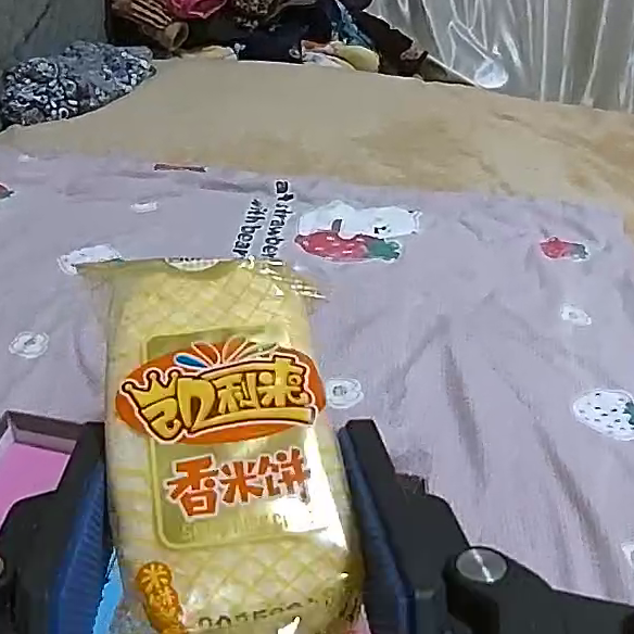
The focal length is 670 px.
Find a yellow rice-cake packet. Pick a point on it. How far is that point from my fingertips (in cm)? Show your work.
Where the fingertips would meet: pixel (238, 450), depth ≈ 12.9 cm
Yellow rice-cake packet: pixel (224, 460), depth ≈ 10.1 cm
Forward = object depth - fingertip depth = 10.1 - 12.9 = -2.8 cm
Right of the fingertips ≈ -0.2 cm
Down from the fingertips ≈ -0.6 cm
Straight-line distance = sqrt(forward^2 + right^2 + down^2) = sqrt((-2.8)^2 + (-0.2)^2 + (-0.6)^2) = 2.9 cm
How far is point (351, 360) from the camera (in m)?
0.556
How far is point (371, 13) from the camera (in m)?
2.246
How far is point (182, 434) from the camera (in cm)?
10.5
